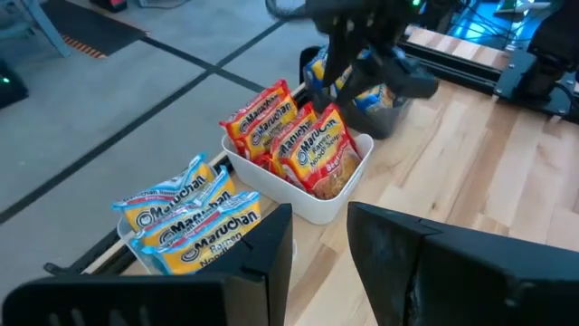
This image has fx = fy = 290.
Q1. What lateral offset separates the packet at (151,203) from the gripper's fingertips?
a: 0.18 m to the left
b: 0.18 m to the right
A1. a

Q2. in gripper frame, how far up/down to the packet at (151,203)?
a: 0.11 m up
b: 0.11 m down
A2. b

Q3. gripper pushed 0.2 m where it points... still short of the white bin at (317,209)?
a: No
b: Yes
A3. b

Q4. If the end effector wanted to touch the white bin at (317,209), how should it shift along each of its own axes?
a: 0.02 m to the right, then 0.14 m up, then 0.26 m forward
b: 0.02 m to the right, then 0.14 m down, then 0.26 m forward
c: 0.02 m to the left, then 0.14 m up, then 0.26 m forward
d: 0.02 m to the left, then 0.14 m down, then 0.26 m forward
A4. b

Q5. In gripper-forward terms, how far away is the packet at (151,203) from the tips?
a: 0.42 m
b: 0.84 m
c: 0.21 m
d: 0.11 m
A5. c

